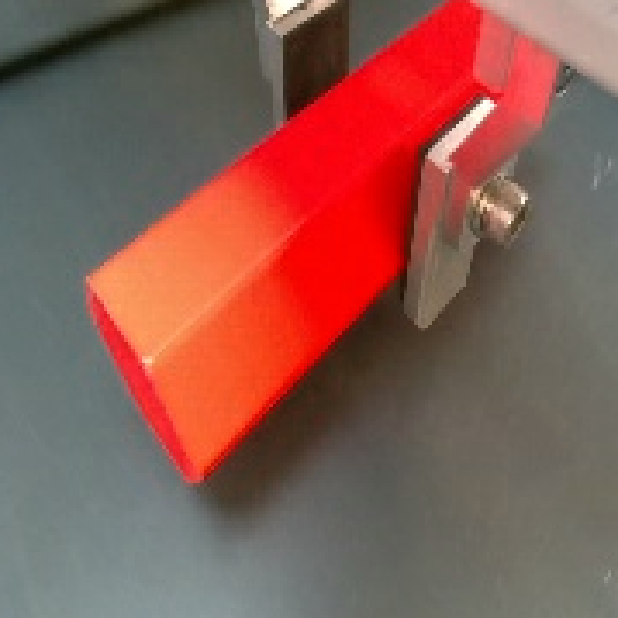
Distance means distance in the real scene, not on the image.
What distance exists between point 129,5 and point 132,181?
0.070 m

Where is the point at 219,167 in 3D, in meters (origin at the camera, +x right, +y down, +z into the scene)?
(-0.031, -0.037, 0.193)

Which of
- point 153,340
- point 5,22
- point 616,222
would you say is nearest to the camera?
point 153,340

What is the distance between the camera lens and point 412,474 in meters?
0.139

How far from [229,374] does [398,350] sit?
2.39 inches

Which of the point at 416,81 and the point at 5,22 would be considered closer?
the point at 416,81

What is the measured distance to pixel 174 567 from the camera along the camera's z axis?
0.128 metres

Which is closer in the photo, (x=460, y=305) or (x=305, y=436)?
(x=305, y=436)

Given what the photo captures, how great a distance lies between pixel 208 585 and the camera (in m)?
0.126

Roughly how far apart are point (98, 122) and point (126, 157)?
1.9cm

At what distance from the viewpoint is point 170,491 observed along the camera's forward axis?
0.450 ft

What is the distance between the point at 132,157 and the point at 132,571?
11.2cm

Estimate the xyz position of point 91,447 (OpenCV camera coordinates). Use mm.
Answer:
(-57, 27, 143)

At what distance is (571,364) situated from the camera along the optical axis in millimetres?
154

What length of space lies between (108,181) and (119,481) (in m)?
0.086

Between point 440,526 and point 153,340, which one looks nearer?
point 153,340

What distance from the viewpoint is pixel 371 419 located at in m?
0.147

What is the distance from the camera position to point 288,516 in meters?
0.134

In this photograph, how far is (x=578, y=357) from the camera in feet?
0.510

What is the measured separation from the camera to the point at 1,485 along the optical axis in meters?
0.138

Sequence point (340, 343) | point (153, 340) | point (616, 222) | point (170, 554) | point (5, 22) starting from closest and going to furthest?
point (153, 340), point (170, 554), point (340, 343), point (616, 222), point (5, 22)

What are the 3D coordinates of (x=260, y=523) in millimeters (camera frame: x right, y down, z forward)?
(-12, 40, 133)

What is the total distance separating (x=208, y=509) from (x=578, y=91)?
0.612 ft
